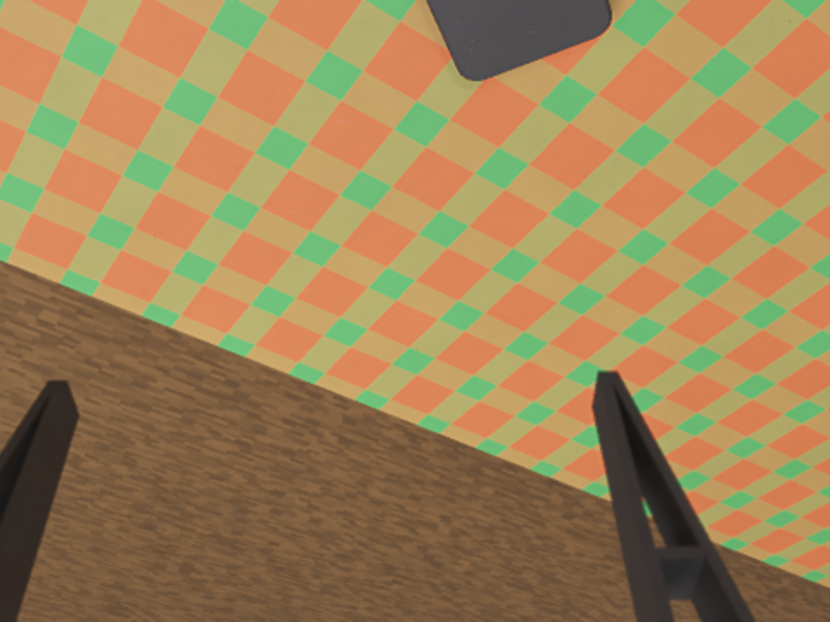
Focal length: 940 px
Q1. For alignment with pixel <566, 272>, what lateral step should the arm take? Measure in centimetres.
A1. right: 10.9

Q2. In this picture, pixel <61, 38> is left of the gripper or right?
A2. left

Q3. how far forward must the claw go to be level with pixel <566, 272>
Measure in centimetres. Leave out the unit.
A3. 31.5

